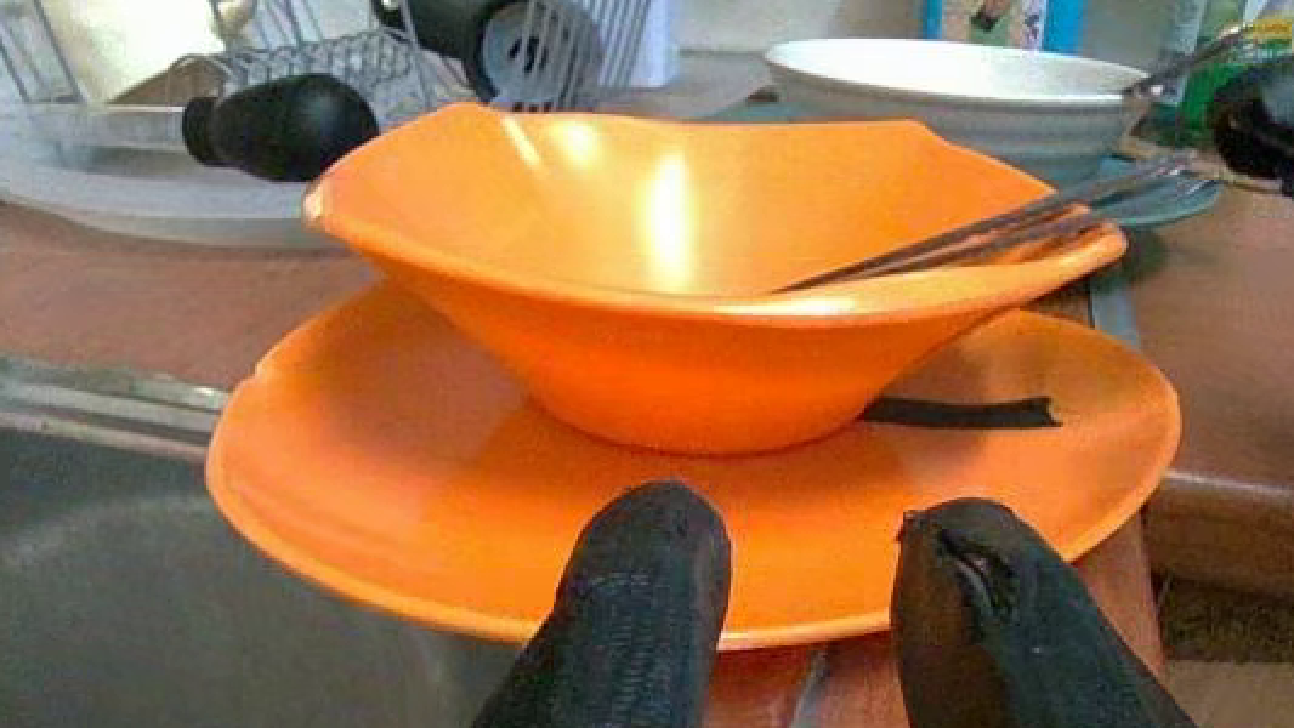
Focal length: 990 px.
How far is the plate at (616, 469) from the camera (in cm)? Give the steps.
Physical size ≈ 19.0 cm
Edge pixels: (210, 453), (1149, 492)
Apparent size = √((1149 − 210)² + (492 − 453)²) = 940 px
Distance = focal length × physical size / apparent size = 990 × 19.0 / 940 = 20.0 cm
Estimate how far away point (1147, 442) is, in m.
0.231
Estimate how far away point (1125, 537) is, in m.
0.228
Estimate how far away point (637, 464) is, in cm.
22.5
